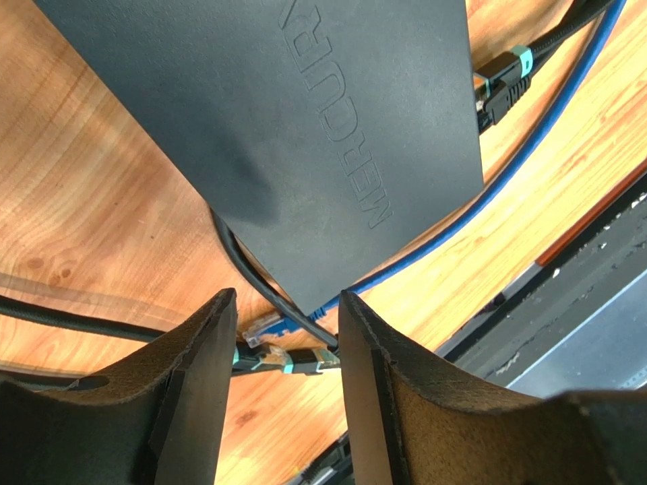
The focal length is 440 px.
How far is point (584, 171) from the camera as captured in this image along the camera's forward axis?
28.0 centimetres

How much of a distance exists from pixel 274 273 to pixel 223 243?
1.20 inches

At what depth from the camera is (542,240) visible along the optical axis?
12.19 inches

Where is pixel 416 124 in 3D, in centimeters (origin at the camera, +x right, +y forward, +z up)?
(3.2, 15.5, 4.1)

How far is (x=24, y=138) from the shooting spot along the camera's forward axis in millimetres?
126

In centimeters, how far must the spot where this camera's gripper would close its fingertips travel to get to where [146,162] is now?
6.9

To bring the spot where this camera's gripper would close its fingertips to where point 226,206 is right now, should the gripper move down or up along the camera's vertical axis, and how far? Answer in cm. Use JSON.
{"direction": "up", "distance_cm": 3.2}

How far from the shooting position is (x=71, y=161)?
0.449ft

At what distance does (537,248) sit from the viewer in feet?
1.027

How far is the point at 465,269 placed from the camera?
28.9 centimetres

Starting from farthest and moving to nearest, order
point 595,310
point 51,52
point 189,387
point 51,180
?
1. point 595,310
2. point 51,180
3. point 51,52
4. point 189,387

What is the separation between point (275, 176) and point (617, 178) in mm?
268

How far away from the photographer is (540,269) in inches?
13.31

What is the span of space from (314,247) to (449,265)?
0.450 feet

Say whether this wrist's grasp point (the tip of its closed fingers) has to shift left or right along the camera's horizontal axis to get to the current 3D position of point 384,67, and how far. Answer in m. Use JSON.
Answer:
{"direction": "right", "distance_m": 0.031}

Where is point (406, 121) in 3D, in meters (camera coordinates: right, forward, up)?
(0.028, 0.152, 0.041)

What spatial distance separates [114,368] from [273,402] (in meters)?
0.224

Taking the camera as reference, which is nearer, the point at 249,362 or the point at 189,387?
the point at 189,387

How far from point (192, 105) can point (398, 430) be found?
0.091 m

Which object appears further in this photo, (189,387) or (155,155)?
(155,155)

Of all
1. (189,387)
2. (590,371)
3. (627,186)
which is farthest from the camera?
(590,371)

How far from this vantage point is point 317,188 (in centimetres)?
15.1

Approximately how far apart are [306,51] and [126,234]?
0.096 metres

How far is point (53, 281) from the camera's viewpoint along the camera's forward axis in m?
0.160

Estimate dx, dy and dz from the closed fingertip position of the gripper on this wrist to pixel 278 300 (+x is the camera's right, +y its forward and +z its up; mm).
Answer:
(-10, 62, -7)

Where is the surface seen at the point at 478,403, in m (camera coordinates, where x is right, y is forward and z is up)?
(0.022, 0.064, -0.023)

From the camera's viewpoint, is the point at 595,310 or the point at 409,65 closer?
the point at 409,65
